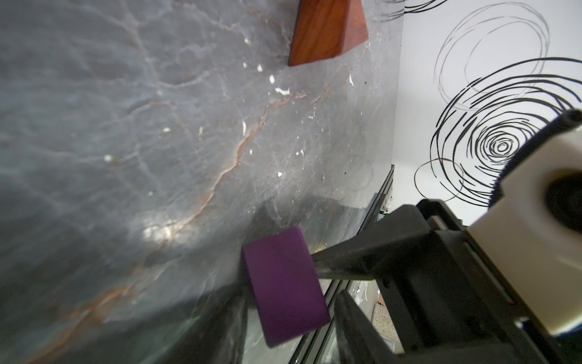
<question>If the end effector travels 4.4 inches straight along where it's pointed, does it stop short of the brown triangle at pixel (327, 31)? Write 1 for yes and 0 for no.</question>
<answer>0</answer>
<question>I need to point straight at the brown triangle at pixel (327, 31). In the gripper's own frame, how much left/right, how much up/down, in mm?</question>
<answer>right: 19 millimetres; up: 105 millimetres</answer>
